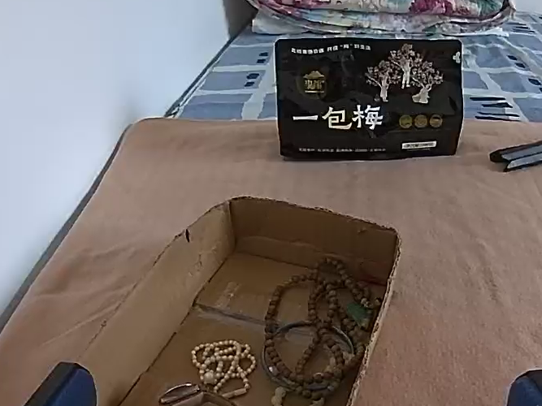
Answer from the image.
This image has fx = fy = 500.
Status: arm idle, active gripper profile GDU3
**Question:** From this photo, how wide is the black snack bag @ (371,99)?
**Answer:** 0.154 meters.

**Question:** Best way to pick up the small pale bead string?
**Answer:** Pinch a few beads gently and lift slowly so the string doesn't snag or snap.

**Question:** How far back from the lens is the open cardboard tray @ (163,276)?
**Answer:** 0.389 meters.

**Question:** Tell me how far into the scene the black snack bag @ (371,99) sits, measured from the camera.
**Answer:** 0.601 meters.

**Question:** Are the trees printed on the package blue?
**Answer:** No, they're pinkish with pale trunks.

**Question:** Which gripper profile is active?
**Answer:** GDU3

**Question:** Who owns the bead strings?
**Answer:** Can't tell from the photo.

